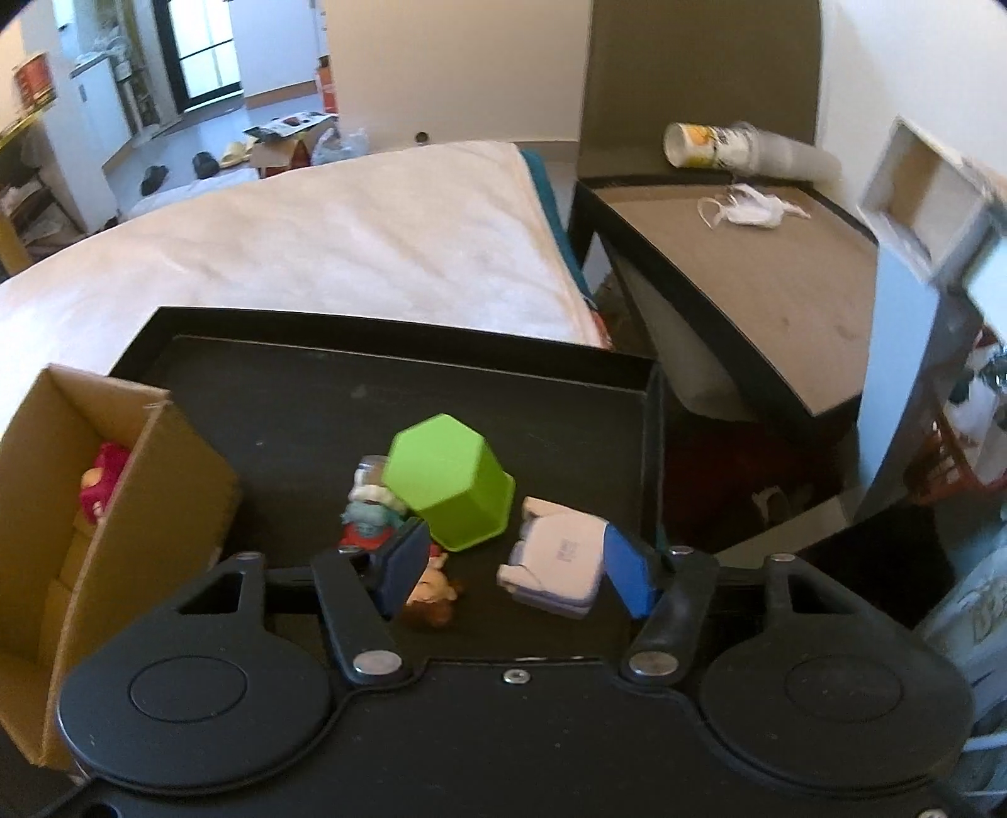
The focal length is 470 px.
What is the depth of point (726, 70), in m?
0.469
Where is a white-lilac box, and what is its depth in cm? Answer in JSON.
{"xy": [557, 564], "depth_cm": 19.1}
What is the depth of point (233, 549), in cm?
22.8
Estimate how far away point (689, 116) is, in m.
0.511
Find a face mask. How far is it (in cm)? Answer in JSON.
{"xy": [749, 211], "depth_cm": 46.7}
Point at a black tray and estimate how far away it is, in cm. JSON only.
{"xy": [328, 403], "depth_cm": 28.6}
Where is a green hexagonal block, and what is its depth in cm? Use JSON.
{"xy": [450, 482], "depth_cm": 19.9}
